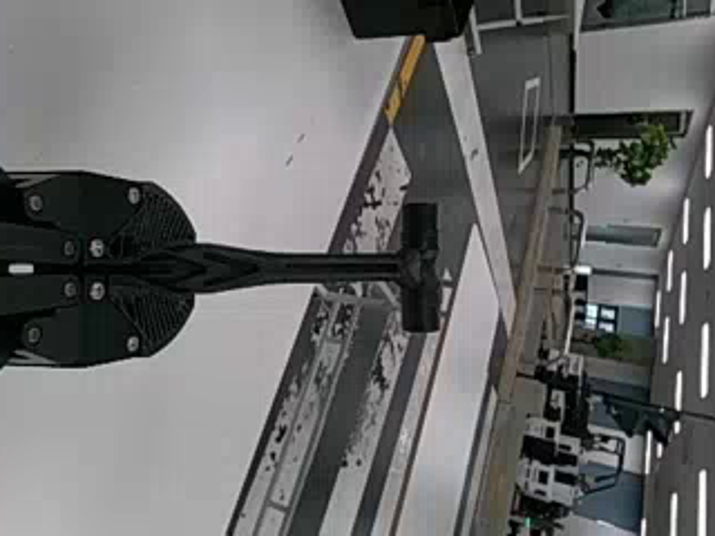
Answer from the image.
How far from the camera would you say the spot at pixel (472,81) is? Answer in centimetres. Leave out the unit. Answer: 402.5
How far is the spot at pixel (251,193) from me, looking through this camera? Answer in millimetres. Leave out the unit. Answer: 510
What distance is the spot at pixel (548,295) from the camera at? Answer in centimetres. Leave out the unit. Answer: 745.1
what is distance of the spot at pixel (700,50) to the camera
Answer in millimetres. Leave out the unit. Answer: 8336
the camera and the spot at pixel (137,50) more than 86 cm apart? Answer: Nope
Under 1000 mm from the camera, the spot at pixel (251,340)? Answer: Yep
